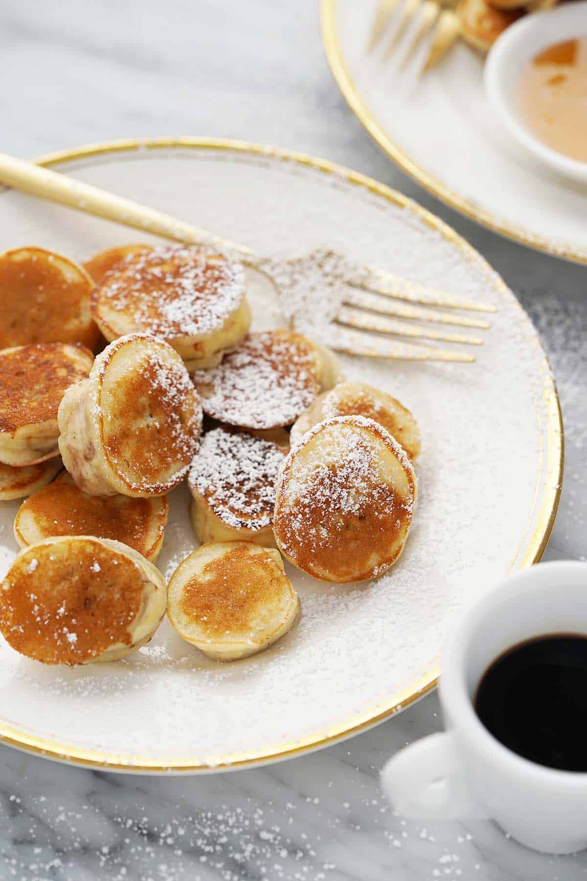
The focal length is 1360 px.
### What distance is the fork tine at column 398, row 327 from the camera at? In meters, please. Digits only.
0.432

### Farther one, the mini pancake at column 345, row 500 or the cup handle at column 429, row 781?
mini pancake

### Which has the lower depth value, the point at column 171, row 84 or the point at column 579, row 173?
point at column 579, row 173

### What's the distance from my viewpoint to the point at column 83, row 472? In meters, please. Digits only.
0.375

